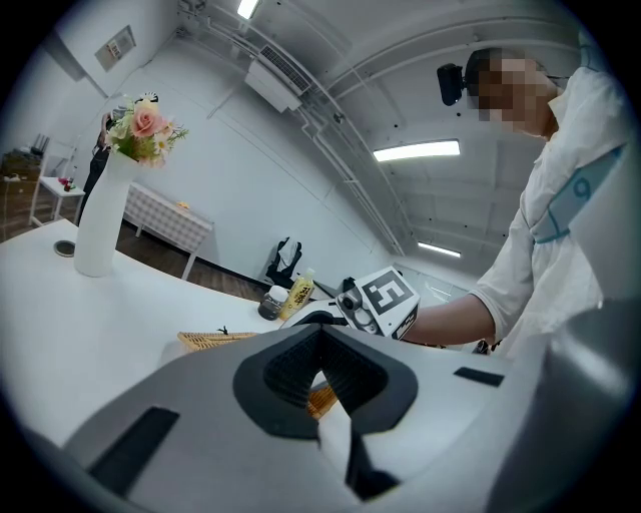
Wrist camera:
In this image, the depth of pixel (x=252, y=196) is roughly 2.27 m.
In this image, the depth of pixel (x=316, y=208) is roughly 3.04 m.
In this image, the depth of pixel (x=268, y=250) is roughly 2.69 m.
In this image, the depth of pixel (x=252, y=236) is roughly 2.45 m.
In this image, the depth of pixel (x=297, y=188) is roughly 2.68 m.
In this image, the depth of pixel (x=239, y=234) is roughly 2.31 m.
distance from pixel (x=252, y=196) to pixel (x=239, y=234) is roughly 0.66 m
